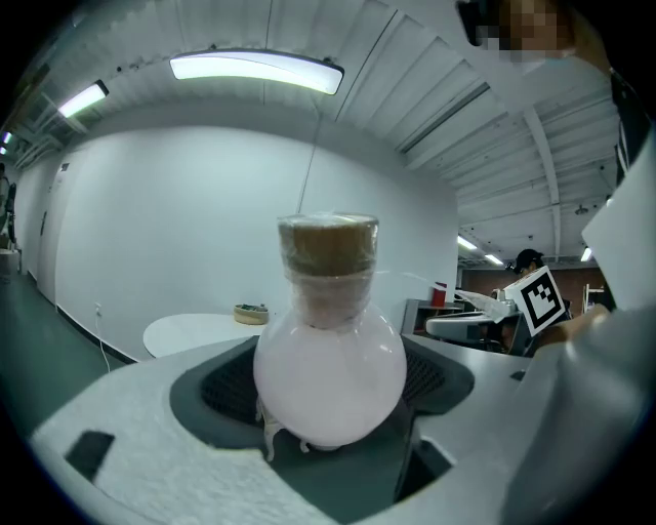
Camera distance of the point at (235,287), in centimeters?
I'd say 93.1cm.

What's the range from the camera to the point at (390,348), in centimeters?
The point at (390,348) sits about 6.2cm away.

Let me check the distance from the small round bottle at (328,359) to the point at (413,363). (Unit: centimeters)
Looks like 4.2cm.

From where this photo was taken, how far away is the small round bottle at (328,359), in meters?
Approximately 0.055m.

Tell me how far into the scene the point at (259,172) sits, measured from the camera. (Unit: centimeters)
Roughly 100.2cm.

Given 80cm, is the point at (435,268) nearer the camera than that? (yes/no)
No

